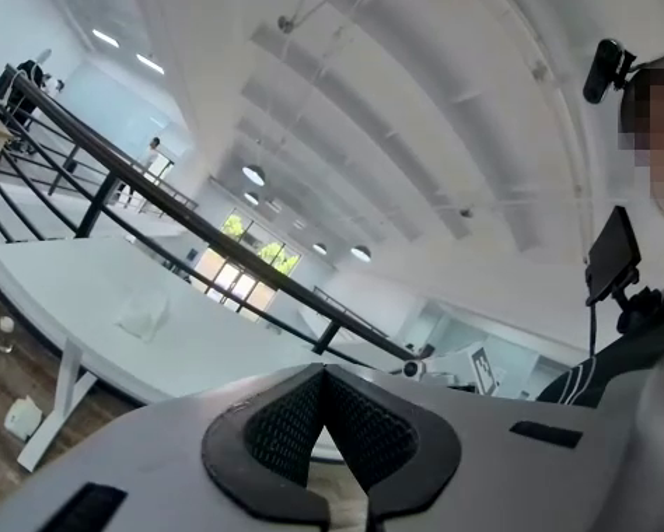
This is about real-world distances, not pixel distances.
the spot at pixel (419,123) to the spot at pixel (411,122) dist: 14 cm
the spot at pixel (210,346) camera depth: 58 cm
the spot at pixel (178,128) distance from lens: 415 cm
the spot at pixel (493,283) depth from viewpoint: 362 cm
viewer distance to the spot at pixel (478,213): 347 cm
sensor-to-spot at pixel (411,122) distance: 270 cm
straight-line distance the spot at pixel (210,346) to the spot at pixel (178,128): 641 cm
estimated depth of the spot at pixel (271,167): 563 cm
